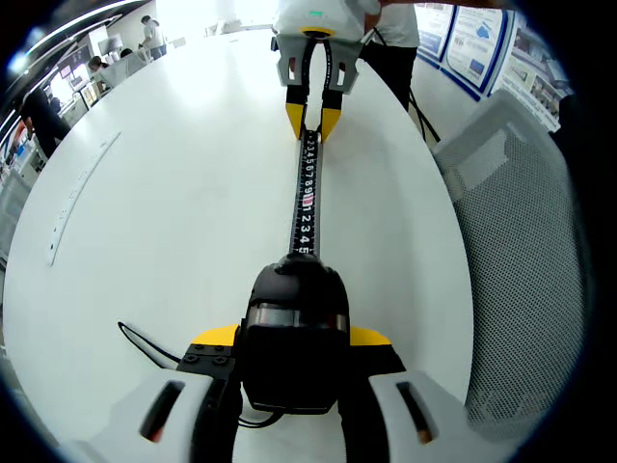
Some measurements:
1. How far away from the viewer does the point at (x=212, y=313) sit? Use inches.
5.5 in
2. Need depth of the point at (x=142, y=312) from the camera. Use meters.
0.131 m
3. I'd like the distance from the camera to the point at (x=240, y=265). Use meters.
0.158 m
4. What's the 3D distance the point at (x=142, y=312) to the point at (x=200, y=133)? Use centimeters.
23.4 cm
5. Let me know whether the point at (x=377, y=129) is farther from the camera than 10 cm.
yes
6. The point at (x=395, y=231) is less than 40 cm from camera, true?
yes
